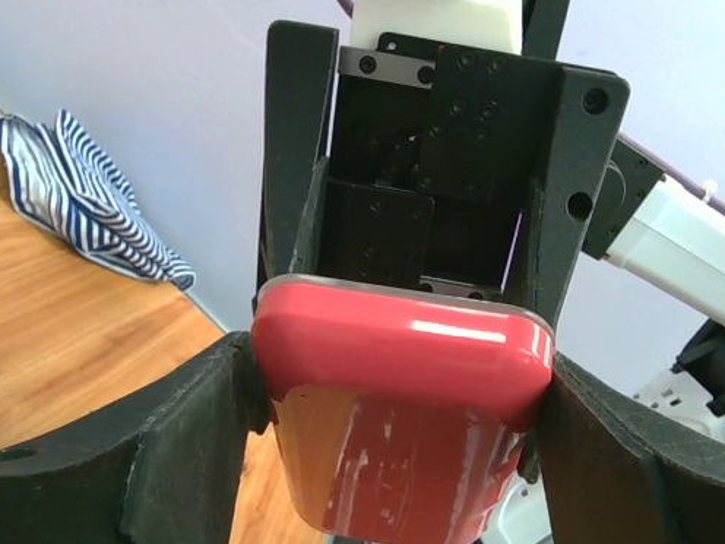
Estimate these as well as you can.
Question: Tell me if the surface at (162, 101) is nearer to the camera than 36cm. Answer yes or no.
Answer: no

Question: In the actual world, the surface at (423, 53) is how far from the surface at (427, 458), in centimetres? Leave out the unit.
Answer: 12.5

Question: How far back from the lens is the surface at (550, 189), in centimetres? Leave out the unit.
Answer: 16.7

